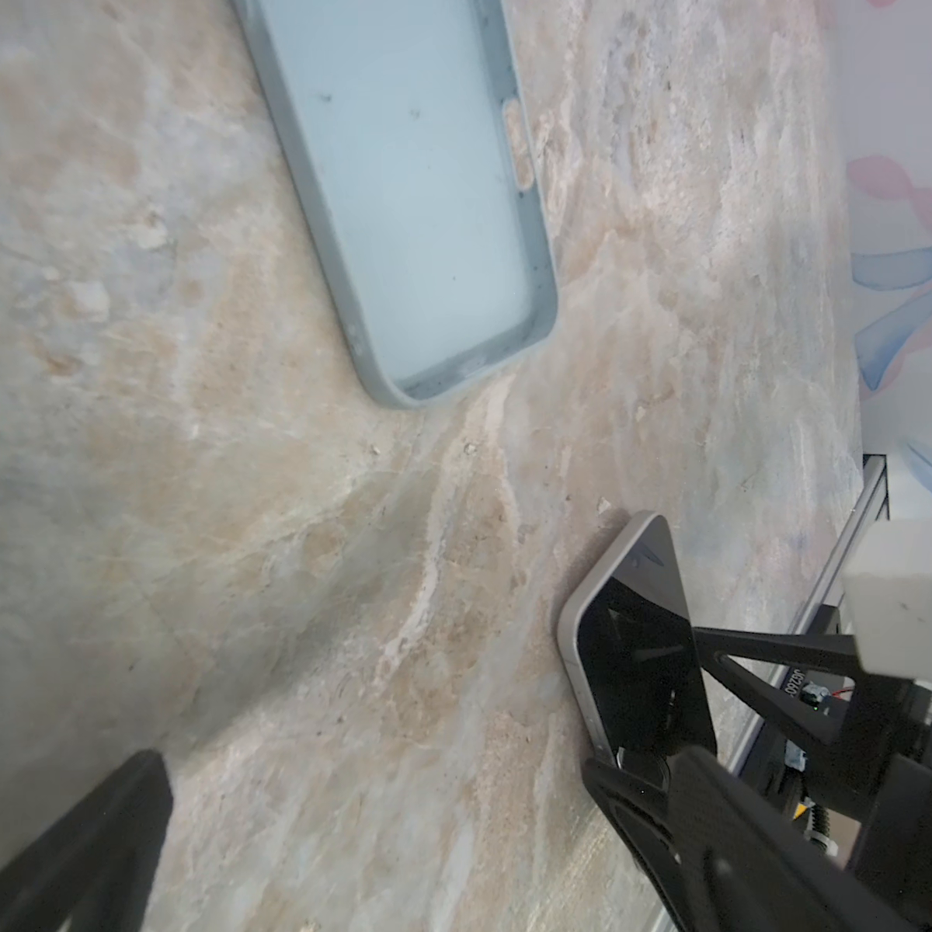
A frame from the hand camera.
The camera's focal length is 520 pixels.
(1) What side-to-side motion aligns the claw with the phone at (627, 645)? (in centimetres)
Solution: Right: 8.1 centimetres
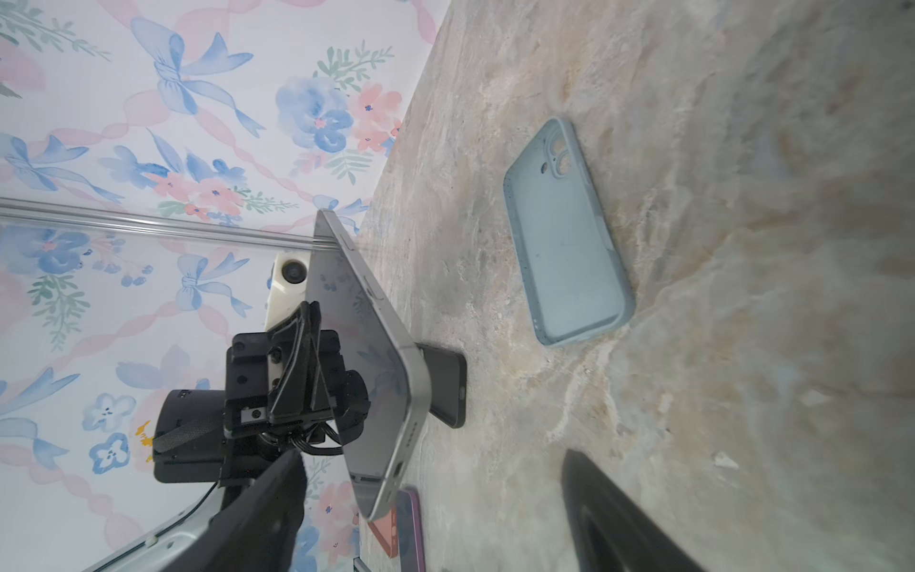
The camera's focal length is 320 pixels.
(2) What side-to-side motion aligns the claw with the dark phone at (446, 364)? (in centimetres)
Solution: Right: 1.8 centimetres
